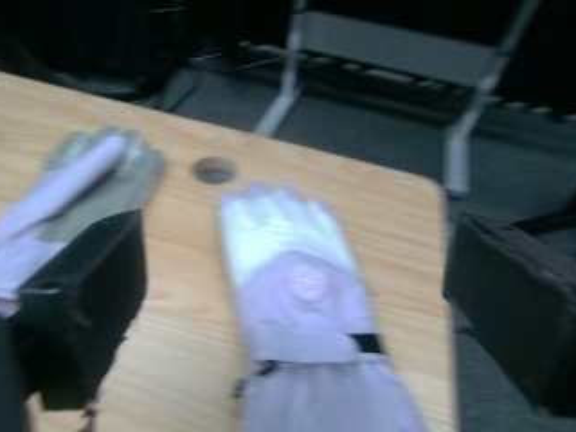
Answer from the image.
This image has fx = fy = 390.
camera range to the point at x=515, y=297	3.0 inches.
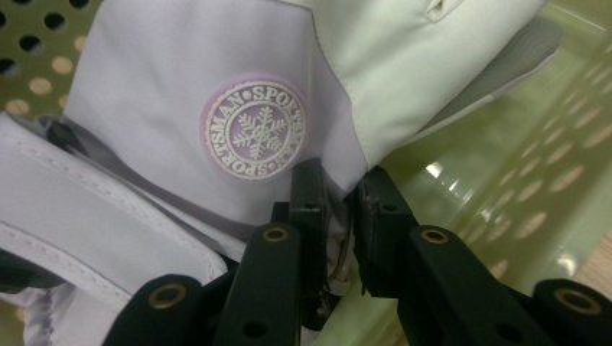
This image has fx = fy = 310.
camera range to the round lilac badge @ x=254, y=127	3.4 inches.
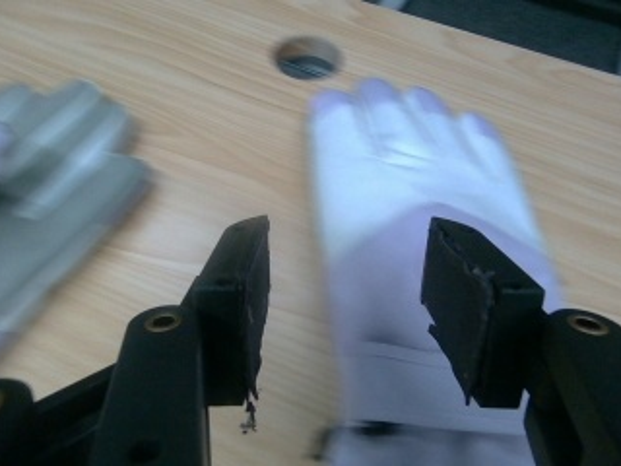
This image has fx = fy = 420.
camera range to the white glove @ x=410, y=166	7.7 inches.
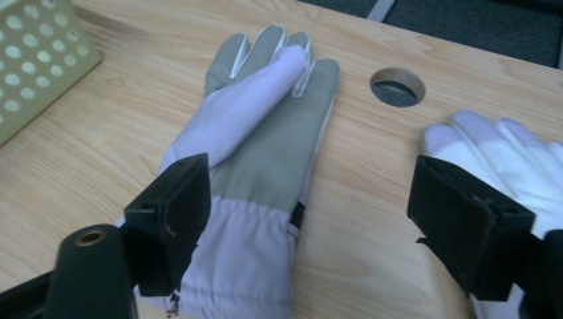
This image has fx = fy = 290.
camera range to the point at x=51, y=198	8.4 inches.
